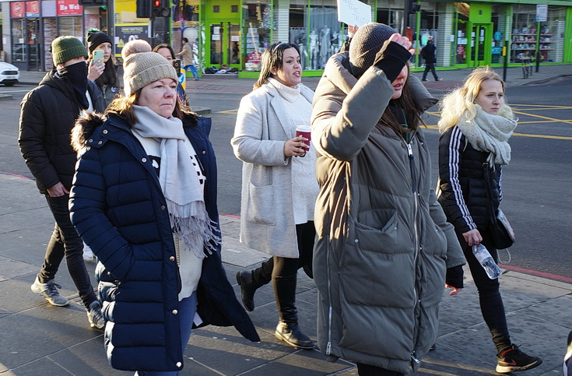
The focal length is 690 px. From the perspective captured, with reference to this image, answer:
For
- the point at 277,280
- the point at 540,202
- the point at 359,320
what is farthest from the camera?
the point at 540,202

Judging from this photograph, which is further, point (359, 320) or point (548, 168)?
point (548, 168)

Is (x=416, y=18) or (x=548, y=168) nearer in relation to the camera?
(x=548, y=168)

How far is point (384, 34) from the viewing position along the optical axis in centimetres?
278

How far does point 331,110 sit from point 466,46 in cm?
3320

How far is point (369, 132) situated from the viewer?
2.64m

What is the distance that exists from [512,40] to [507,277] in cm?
3324

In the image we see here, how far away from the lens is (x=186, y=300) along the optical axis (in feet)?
10.3

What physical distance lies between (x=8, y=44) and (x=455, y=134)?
35656 millimetres

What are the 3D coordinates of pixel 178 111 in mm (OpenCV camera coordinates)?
(-504, -358, 3238)

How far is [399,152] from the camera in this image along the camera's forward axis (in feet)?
9.43

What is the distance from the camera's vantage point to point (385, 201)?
283cm

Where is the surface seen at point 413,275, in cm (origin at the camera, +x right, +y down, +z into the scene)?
(53, 36, 286)

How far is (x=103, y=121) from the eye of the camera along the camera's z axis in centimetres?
302

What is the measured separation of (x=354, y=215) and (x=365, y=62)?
2.07 feet

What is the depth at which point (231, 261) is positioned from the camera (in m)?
5.95

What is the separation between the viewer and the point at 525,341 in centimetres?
438

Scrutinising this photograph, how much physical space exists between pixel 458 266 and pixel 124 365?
1.67m

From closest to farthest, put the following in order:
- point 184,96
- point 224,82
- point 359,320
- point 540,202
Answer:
point 359,320 < point 184,96 < point 540,202 < point 224,82

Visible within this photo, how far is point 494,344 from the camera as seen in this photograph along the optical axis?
4.25 metres

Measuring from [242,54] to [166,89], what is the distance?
2684cm

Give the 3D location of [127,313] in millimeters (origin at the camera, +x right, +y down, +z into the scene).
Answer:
(-658, 520, 2861)

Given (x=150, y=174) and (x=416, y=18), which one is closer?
(x=150, y=174)
